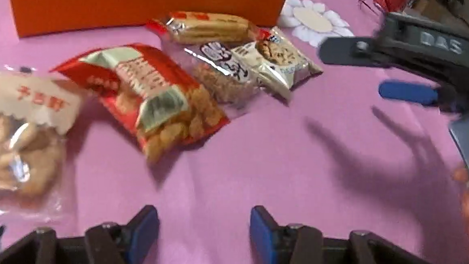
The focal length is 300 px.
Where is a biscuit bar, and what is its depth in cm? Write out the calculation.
Position in the image: (209, 28)
Edge pixels: (149, 27), (255, 27)
Size in the image = 255 - 149 = 106 px
Actual size: about 10.0 cm
Depth = focal length * actual size / size in the image = 300 * 10.0 / 106 = 28.3 cm
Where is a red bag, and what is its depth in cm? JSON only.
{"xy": [147, 96], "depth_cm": 16.7}
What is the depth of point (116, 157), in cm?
18.8
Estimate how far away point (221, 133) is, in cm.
21.7
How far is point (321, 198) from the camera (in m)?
0.20
